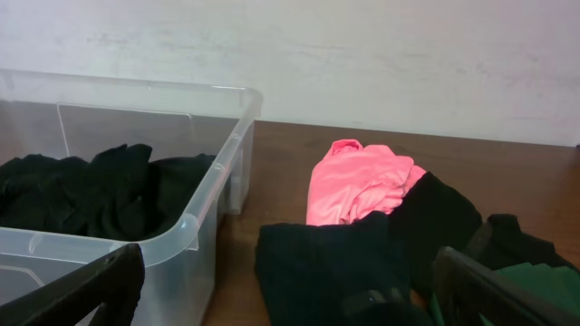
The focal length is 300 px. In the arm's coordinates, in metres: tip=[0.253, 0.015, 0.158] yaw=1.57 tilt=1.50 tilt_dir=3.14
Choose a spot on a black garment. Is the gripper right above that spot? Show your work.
Black garment: at (335, 263)
Spot straight below the gripper: below the picture
Offset right in the picture ≈ 0.041 m
Offset up in the picture ≈ 0.113 m
Picture right, in the arm's axes = (cos(yaw), sin(yaw)) = (cos(1.57), sin(1.57)) = (0.001, 1.000)
Picture up, in the arm's axes = (-sin(yaw), cos(yaw)) = (-1.000, 0.001)
Move = offset right × picture right + offset up × picture up = 0.041 × (0.001, 1.000) + 0.113 × (-1.000, 0.001) = (-0.113, 0.041) m
New position = tip + move = (0.253, 0.015) + (-0.113, 0.041) = (0.140, 0.056) m
Length of the move = √((-0.113)² + 0.041²) = 0.120 m
Lined up (within 0.02 m)? 0.120 ≥ 0.02, so no
